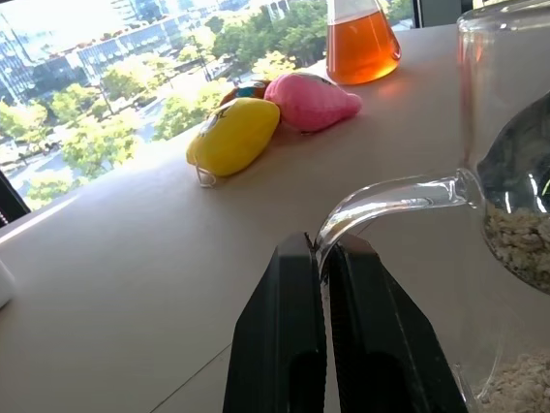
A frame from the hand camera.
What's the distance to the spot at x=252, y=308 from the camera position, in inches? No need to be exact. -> roughly 3in
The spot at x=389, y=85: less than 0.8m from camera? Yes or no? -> yes
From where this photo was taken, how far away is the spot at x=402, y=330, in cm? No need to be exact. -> roughly 6cm
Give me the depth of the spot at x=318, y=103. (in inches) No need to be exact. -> roughly 15in
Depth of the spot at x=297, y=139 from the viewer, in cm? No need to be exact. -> roughly 39cm
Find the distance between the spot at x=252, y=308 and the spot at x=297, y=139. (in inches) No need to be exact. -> roughly 13in
